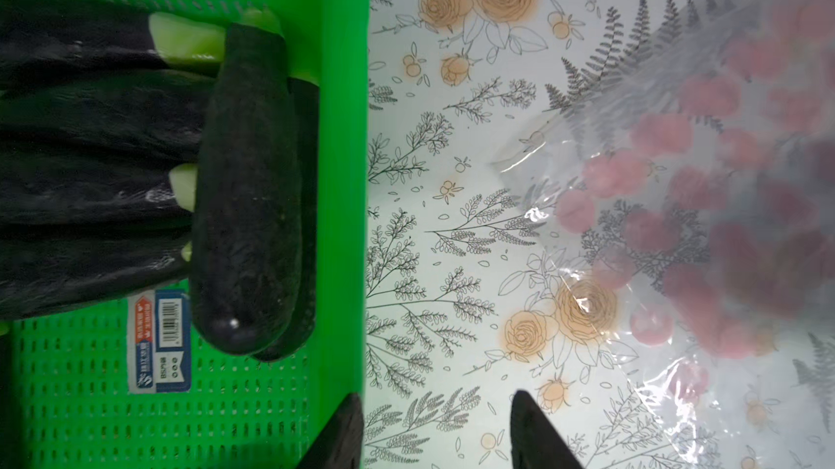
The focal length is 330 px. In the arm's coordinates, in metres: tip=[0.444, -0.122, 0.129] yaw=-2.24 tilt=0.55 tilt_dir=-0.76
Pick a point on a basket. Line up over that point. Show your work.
Basket: pixel (344, 131)
Where the gripper would land: (422, 321)
Offset right in the image ≈ -0.027 m
Offset up in the image ≈ 0.078 m
Image right, in the arm's axes = (cos(yaw), sin(yaw)) = (cos(-2.24), sin(-2.24)) = (-0.620, -0.784)
Image up, in the arm's axes = (-sin(yaw), cos(yaw)) = (0.784, -0.620)
Move = offset right * image right + offset up * image up = -0.027 * (-0.620, -0.784) + 0.078 * (0.784, -0.620) = (0.078, -0.027) m
New position = tip + move = (0.444, -0.122) + (0.078, -0.027) = (0.522, -0.149) m
Length of the move = sqrt(0.078^2 + (-0.027)^2) = 0.083 m
Lined up already (within 0.02 m)? 0.083 >= 0.02, so no
